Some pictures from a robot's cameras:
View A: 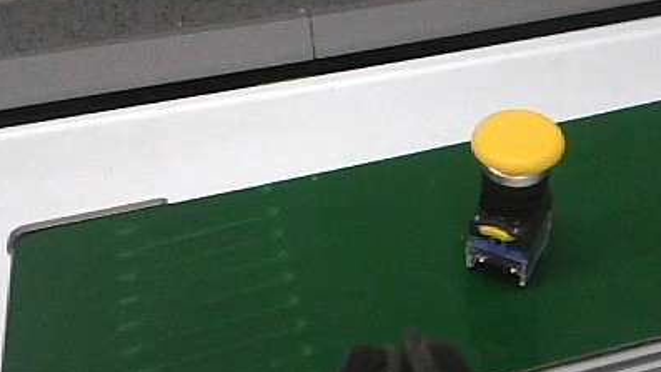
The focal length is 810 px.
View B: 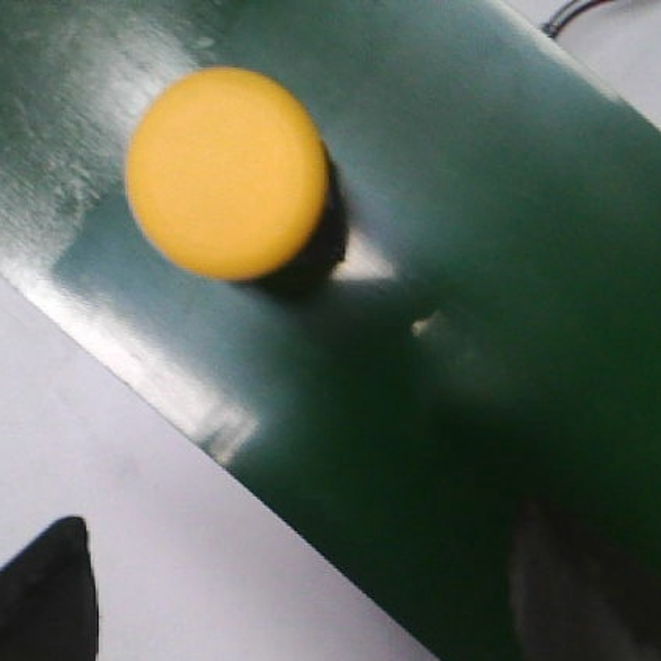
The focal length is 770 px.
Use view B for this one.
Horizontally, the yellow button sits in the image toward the left.
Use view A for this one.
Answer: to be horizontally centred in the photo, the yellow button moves left.
